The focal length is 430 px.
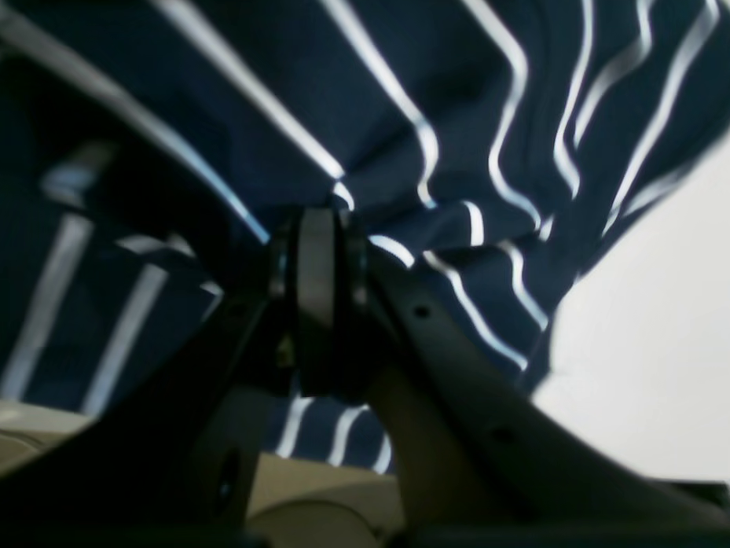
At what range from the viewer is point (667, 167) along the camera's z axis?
19.6 cm

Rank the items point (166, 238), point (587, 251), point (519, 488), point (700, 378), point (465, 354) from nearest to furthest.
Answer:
point (519, 488) < point (465, 354) < point (166, 238) < point (587, 251) < point (700, 378)

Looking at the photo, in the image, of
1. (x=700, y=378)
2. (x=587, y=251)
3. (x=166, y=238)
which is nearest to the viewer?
(x=166, y=238)

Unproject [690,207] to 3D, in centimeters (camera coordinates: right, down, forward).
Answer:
(15.9, -3.2, 22.5)

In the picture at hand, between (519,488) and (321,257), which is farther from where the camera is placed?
(321,257)

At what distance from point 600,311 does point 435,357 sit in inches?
8.06

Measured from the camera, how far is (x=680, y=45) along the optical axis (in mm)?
170

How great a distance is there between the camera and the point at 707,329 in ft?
0.929

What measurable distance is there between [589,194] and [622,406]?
0.173 metres

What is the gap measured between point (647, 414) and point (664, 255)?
0.130m

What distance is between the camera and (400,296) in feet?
0.278

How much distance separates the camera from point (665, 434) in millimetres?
327

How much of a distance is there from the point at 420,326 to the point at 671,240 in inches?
8.51

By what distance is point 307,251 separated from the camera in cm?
9.6

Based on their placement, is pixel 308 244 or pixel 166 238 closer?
pixel 308 244

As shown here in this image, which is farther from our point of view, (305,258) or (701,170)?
(701,170)

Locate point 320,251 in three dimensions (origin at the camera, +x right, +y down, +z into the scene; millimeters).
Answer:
(-10, -5, 97)

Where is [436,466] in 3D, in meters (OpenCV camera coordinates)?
(0.011, 0.029, 0.066)

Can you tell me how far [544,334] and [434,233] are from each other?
0.338ft

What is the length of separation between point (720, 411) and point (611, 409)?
119 millimetres

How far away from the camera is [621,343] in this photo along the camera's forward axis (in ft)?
0.852

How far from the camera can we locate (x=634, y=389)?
0.286 metres

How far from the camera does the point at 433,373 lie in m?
0.068
